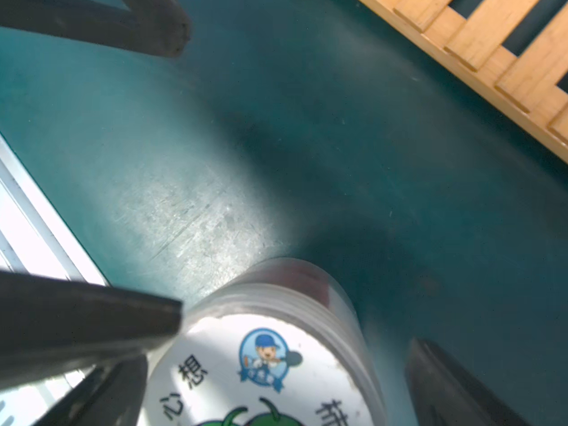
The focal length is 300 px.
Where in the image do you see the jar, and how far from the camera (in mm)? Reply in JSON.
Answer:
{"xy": [262, 403], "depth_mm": 89}

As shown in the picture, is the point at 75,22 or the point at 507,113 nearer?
the point at 75,22

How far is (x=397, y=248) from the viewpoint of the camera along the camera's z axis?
176 millimetres

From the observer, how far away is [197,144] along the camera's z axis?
0.627 ft

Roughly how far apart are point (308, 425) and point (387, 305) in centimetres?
10.2

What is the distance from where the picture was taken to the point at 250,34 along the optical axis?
7.42 inches

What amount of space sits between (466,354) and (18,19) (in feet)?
0.790

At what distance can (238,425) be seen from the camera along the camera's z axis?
0.295ft

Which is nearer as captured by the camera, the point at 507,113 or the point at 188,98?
the point at 507,113

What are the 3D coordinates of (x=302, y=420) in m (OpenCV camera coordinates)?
(0.005, 0.053, 0.088)

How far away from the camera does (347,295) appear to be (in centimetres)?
17.9

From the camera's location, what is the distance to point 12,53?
0.690 ft

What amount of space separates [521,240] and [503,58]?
0.295 feet

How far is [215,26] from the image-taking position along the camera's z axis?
19.1 centimetres

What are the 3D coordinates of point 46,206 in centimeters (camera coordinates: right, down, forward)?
(-16.5, -0.4, 20.3)

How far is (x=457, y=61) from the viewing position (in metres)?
0.155

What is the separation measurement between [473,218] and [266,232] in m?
0.116
